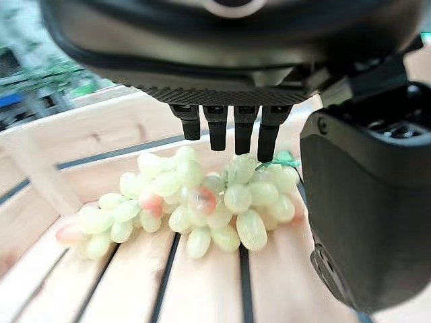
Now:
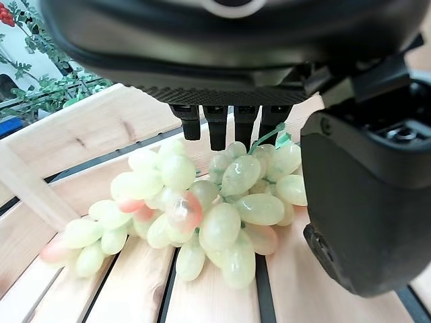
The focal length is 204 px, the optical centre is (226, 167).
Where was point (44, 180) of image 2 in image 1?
[55, 166]
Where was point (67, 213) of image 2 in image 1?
[72, 199]
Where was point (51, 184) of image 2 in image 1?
[61, 171]
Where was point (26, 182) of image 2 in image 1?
[39, 166]
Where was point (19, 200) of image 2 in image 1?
[29, 182]
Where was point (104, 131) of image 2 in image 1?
[118, 130]
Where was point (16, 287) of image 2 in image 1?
[21, 262]
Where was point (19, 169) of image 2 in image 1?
[34, 154]
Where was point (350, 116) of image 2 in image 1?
on the gripper
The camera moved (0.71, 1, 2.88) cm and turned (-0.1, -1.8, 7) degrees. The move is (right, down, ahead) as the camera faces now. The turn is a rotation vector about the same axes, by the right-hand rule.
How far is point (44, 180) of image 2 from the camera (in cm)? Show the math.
Match in image 1: (55, 166)
Lens distortion: small
Corrected for the turn = (55, 166) rotated by (0.1, 1.8, -7) degrees = (67, 186)
Disparity in x = 67 - 44 = 23 px
Pixels from centre = 67 - 226 = -159 px
Depth = (focal length * move right - pixels from centre * move ahead) / disparity = (204 * 0.71 - (-159) * 2.88) / 23 = (144.84 - (-457.92)) / 23 = 602.76 / 23 = 26.2 cm
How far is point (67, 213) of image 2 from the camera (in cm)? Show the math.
Match in image 1: (72, 199)
Lens distortion: small
Corrected for the turn = (72, 199) rotated by (0.1, 1.8, -7) degrees = (87, 216)
Disparity in x = 87 - 67 = 20 px
Pixels from centre = 87 - 226 = -139 px
Depth = (focal length * move right - pixels from centre * move ahead) / disparity = (204 * 0.71 - (-139) * 2.88) / 20 = (144.84 - (-400.32)) / 20 = 545.16 / 20 = 27.3 cm
